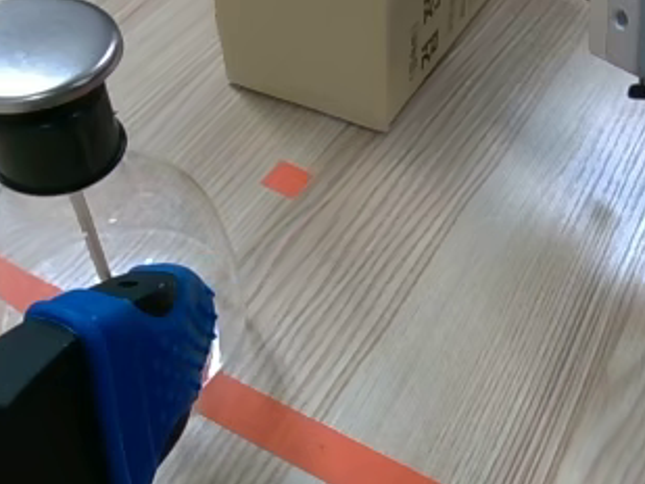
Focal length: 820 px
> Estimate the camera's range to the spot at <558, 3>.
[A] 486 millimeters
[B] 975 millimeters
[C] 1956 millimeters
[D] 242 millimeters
[A] 486 millimeters
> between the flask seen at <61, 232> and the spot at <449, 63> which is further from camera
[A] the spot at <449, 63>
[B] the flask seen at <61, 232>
[A] the spot at <449, 63>
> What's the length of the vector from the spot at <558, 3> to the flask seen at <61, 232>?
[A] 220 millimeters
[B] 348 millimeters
[B] 348 millimeters
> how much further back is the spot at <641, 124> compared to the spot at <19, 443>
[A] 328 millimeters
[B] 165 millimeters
[A] 328 millimeters
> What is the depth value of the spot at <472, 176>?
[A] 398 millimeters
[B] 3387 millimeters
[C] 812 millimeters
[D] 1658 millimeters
[A] 398 millimeters
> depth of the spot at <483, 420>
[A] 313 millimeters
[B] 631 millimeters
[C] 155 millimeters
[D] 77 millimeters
[A] 313 millimeters
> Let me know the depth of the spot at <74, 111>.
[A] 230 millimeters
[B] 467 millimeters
[A] 230 millimeters
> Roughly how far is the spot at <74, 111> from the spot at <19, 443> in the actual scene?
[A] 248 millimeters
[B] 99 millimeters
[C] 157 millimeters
[C] 157 millimeters
